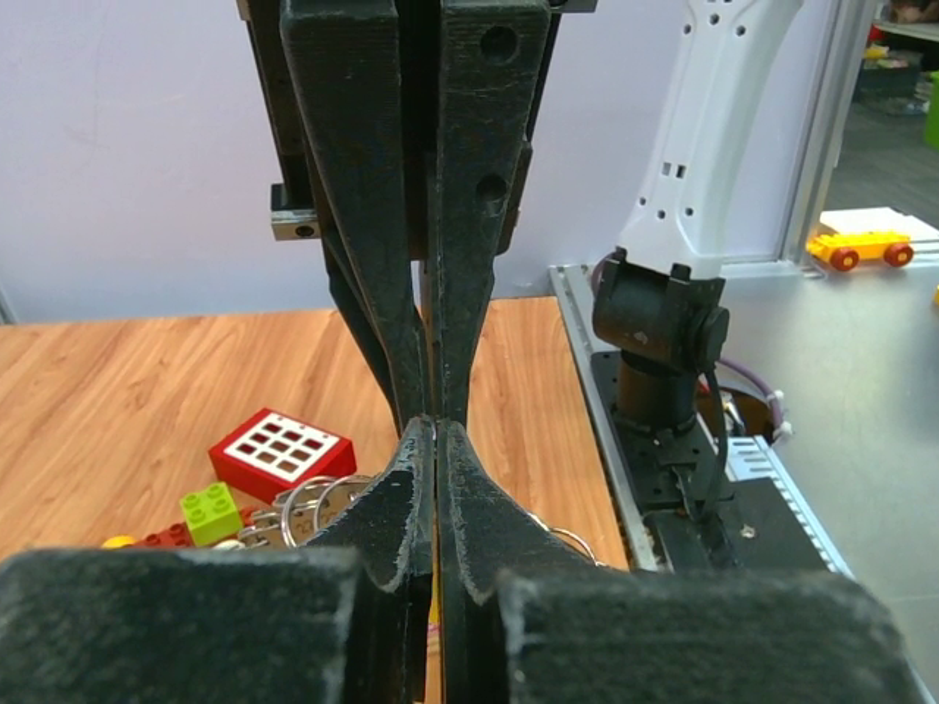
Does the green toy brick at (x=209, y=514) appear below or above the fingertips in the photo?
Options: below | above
below
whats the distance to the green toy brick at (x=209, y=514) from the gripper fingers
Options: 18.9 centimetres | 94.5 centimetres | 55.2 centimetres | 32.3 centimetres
32.3 centimetres
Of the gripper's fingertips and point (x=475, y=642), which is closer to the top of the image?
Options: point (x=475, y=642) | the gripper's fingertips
the gripper's fingertips
